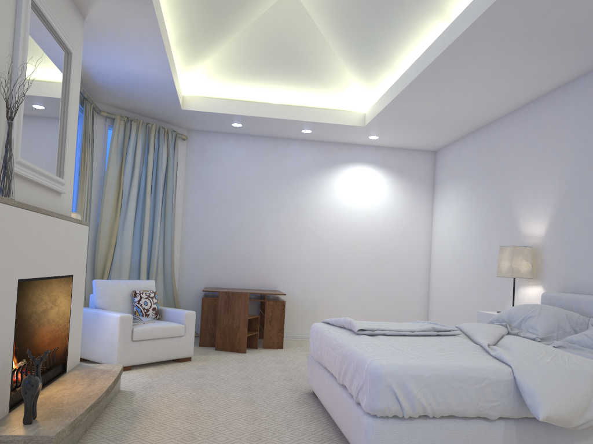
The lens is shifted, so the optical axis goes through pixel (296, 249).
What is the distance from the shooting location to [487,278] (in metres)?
5.18

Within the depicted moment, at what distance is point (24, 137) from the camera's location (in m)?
2.55

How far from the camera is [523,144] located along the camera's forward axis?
469cm

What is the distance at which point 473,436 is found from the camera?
2.26 metres

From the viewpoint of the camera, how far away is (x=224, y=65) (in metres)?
5.26

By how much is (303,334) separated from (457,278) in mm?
1958

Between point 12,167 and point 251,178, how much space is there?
13.7 feet

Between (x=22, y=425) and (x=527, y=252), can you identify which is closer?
(x=22, y=425)

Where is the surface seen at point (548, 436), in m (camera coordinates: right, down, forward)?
(1.14, 0.84, 2.31)

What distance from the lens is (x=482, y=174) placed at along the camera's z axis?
5421 mm

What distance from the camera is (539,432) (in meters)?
2.31

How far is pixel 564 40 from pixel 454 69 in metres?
0.80

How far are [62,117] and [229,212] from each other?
128 inches

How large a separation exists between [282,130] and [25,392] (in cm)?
449

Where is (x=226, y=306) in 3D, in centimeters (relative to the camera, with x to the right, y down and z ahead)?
(-72, 59, 527)

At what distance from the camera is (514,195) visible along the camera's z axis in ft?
15.7

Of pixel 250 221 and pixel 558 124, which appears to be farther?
pixel 250 221

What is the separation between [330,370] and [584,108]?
283 centimetres

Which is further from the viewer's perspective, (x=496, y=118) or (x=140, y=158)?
(x=140, y=158)

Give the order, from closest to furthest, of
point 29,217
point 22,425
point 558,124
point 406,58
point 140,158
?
point 22,425, point 29,217, point 558,124, point 406,58, point 140,158

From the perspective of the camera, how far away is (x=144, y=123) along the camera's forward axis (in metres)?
5.65

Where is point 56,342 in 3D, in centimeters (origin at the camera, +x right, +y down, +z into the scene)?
(-149, 58, 318)

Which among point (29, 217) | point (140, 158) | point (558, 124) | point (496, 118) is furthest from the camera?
point (140, 158)
